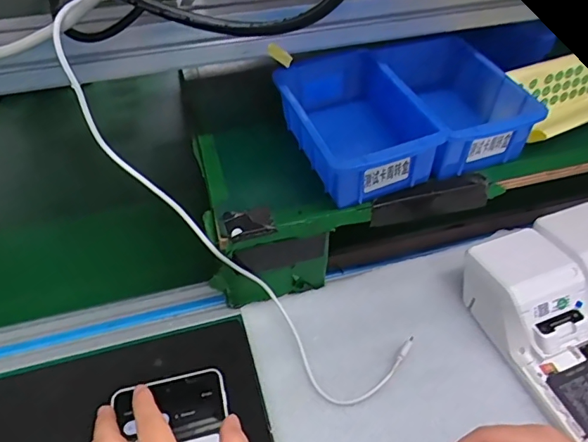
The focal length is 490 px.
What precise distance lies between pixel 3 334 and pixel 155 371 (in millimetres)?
151

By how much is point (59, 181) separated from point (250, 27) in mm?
538

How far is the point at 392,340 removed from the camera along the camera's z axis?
1.434 feet

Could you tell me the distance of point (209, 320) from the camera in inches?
17.68

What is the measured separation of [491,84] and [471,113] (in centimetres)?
5.1

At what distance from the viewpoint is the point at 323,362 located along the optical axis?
41.5 cm

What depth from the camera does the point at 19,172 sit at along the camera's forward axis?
68.3 centimetres

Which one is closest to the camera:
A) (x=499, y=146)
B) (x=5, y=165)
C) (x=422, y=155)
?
(x=422, y=155)

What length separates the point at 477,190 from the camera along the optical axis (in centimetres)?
42.2

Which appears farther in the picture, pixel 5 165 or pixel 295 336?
pixel 5 165

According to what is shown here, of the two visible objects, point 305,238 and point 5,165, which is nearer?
point 305,238

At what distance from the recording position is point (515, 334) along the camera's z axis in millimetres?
401

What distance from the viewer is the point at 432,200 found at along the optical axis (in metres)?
0.422

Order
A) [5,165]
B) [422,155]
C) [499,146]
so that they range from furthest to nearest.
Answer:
[5,165], [499,146], [422,155]

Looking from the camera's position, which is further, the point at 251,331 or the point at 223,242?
the point at 251,331

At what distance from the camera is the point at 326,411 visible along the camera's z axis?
15.30 inches

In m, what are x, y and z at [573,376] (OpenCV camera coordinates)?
(0.225, 0.125, 0.397)

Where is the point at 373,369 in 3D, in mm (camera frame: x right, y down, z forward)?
(67, 125, 414)

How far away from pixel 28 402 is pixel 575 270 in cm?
46.4

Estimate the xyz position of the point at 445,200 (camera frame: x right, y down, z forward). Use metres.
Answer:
(0.131, -0.017, 0.427)

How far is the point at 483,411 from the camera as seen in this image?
1.295ft

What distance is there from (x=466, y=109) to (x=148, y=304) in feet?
1.195

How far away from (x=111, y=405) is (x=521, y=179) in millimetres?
389
